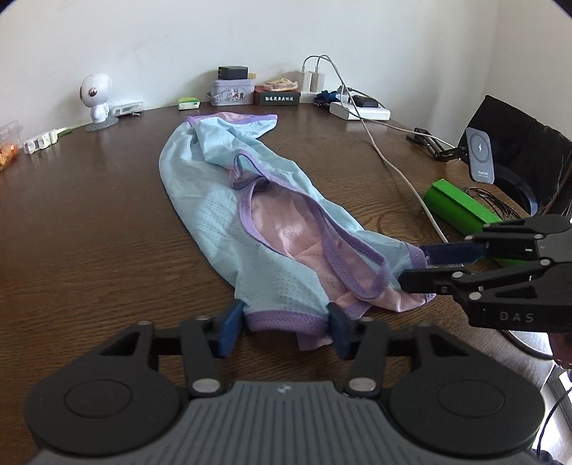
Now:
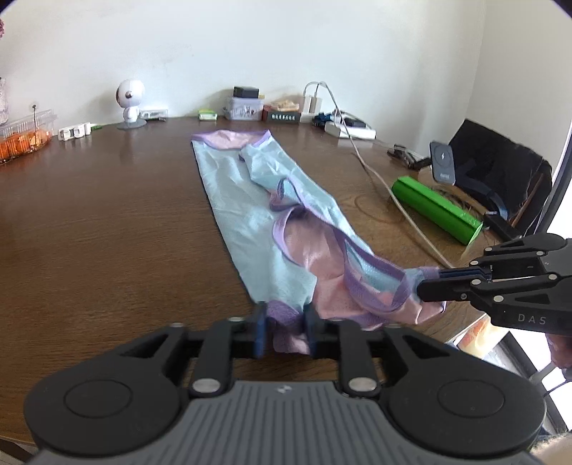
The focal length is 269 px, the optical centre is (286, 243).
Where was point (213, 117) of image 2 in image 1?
[195, 105]
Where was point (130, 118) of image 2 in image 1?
[97, 118]
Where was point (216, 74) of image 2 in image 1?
[196, 55]
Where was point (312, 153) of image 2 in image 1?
[315, 146]
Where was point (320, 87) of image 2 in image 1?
[321, 60]
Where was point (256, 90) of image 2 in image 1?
[245, 69]
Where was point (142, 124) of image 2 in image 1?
[113, 122]
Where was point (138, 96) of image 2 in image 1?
[104, 91]
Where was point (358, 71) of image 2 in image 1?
[365, 42]
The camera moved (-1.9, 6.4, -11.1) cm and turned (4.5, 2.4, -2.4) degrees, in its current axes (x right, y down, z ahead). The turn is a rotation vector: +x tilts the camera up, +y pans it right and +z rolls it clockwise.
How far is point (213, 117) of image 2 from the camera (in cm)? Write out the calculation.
In image 1: (195, 105)
Lens distortion: too large to triangulate
Estimated depth ≈ 65.3 cm
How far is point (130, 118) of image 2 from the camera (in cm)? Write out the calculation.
In image 1: (97, 118)
Lens distortion: too large to triangulate
Estimated depth ≈ 54.7 cm
